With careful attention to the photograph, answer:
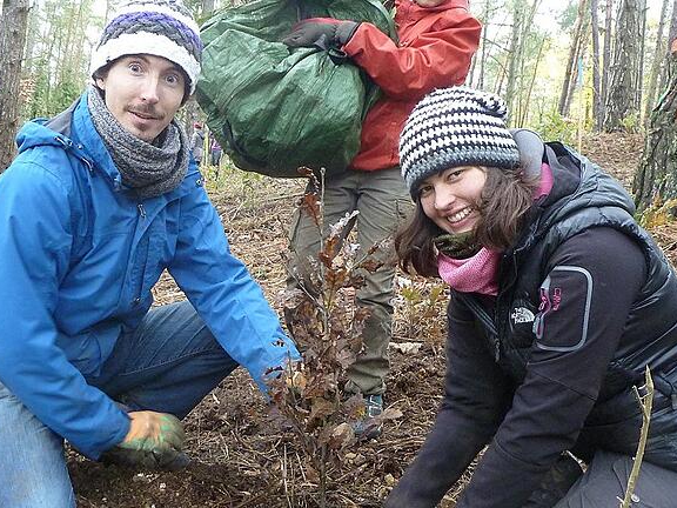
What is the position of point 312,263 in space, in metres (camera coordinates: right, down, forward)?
(-0.07, 0.03, 1.87)

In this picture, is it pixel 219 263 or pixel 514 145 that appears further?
pixel 219 263

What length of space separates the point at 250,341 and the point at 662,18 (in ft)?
77.5

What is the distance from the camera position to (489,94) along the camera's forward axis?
1881 millimetres

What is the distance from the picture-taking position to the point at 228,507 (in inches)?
90.6

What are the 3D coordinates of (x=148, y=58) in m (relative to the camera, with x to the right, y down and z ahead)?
(-0.59, -0.61, 2.18)

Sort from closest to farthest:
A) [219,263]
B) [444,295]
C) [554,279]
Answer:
1. [554,279]
2. [219,263]
3. [444,295]

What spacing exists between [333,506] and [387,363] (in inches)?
31.2

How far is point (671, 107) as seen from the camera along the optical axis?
188 inches

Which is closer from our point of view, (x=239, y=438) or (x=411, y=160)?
(x=411, y=160)

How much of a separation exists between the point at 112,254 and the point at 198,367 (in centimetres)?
62

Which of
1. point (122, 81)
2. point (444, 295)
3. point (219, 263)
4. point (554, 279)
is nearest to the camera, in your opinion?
point (554, 279)

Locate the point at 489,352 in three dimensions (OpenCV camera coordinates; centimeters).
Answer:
(47, 31, 218)

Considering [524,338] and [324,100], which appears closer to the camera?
[524,338]

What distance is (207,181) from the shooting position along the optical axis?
9.36 m

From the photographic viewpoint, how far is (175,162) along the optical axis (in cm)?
233

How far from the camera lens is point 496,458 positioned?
1.79m

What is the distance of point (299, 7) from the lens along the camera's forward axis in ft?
9.76

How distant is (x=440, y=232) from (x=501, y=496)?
73 centimetres

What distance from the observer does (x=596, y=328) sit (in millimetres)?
1682

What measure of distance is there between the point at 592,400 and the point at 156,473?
1.44 meters

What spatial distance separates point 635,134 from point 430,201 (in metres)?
9.06

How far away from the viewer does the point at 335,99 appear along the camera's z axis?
2635 millimetres
